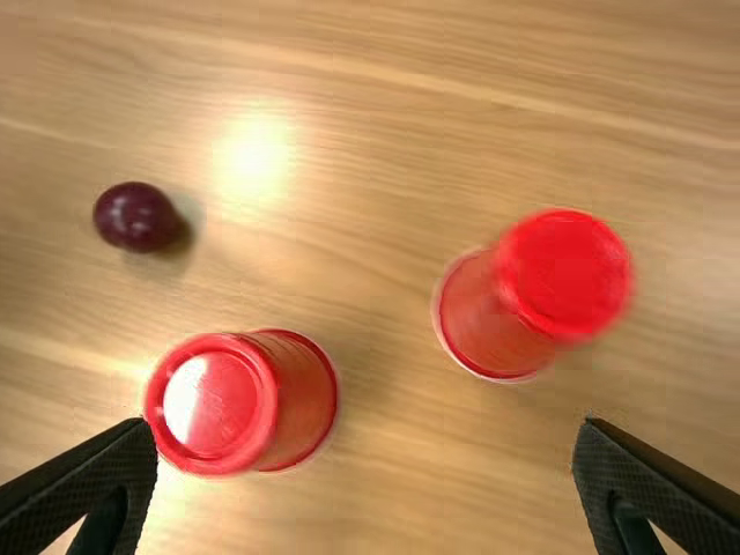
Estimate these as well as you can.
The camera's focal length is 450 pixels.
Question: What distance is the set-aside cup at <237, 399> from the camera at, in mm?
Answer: 198 millimetres.

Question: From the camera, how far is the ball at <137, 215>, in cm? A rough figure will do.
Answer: 30 centimetres.

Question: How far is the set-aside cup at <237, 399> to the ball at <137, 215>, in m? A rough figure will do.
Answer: 0.17 metres.

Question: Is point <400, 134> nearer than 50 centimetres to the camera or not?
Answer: Yes.

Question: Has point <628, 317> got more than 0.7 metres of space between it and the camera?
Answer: No.

